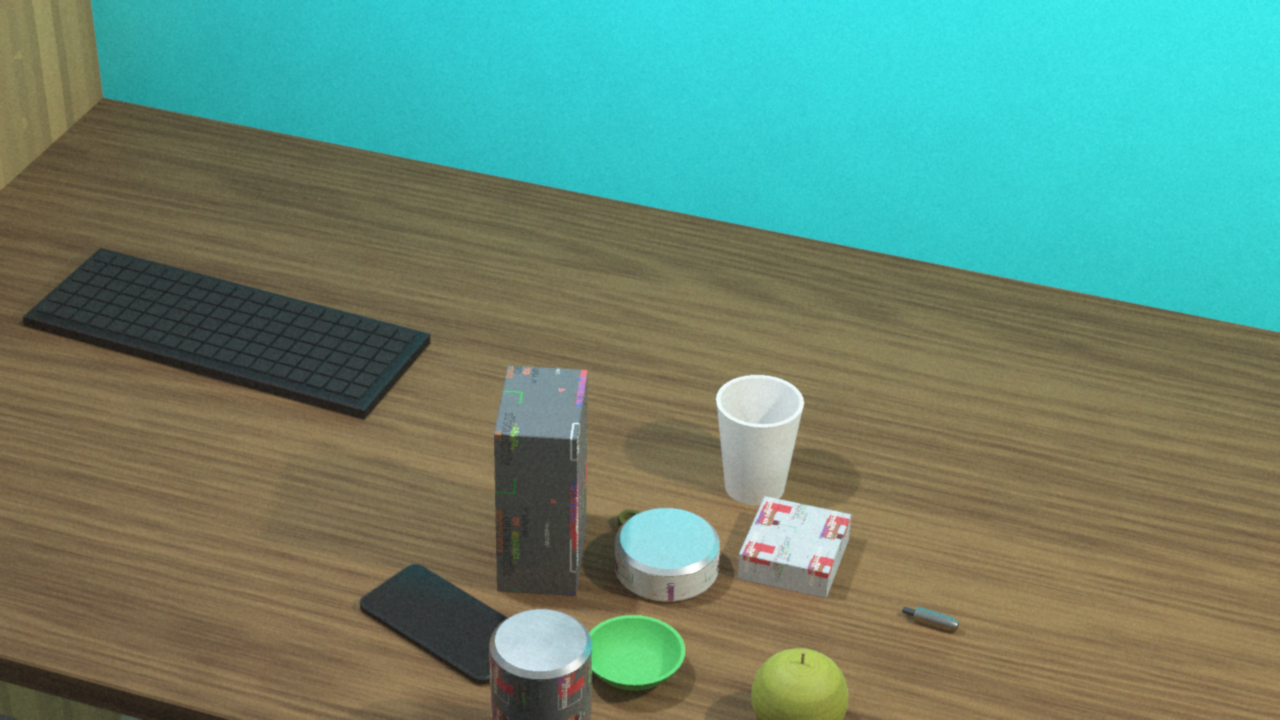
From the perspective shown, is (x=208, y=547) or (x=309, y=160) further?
(x=309, y=160)

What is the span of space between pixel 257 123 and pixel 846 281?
66.8 centimetres

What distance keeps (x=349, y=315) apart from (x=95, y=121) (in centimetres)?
49.3

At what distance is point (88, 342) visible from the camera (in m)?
2.176

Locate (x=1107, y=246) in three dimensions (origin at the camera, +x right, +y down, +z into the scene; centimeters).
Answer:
(44.5, -10.8, 224.6)

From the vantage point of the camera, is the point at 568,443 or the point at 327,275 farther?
the point at 327,275

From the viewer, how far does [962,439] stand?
208.8cm

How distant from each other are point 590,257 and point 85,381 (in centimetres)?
50.4

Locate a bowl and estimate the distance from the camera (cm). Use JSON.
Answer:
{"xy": [635, 652], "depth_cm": 184.7}

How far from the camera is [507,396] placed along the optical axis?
1.856 m

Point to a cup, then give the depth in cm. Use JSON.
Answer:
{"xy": [757, 435], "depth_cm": 195.1}

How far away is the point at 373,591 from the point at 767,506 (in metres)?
0.333

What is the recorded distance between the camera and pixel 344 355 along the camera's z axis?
214.4 centimetres

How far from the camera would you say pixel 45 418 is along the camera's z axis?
6.843 feet

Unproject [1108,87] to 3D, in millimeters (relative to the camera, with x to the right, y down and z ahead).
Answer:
(428, -249, 2154)

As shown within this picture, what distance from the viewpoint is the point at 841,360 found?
218.3cm

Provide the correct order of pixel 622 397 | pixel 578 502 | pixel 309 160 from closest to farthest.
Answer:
1. pixel 578 502
2. pixel 622 397
3. pixel 309 160

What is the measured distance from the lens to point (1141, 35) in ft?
6.941

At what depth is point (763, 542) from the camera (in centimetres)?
192.3
